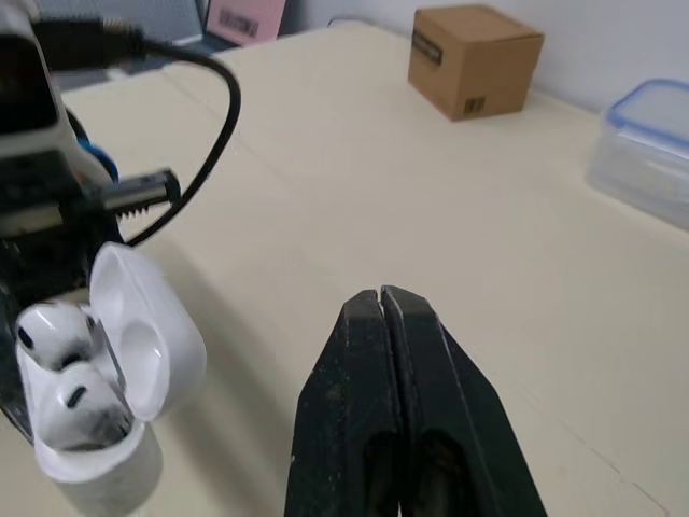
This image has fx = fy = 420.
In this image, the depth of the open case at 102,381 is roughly 0.09 m.
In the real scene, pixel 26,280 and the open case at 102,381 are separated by 0.09 m, point to point.
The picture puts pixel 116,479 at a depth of 0.09 m.
